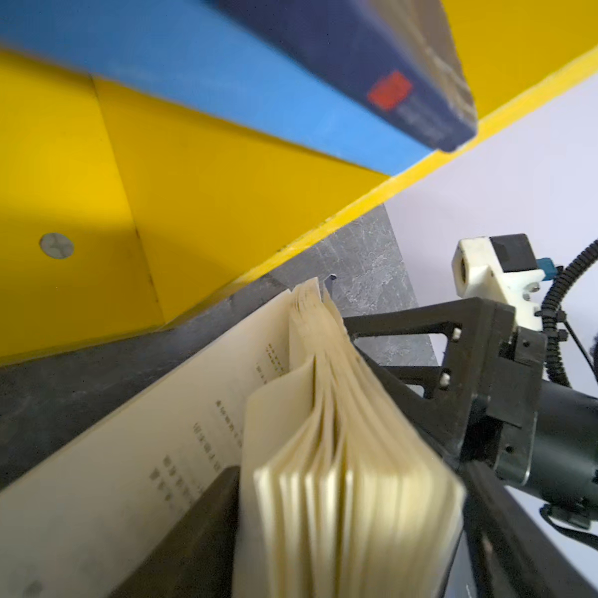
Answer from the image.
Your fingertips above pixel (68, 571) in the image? Yes.
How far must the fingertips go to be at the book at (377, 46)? Right now, the book at (377, 46) is 3.8 inches from the gripper tips.
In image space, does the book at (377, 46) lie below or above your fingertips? In the shot, the book at (377, 46) is above the fingertips.
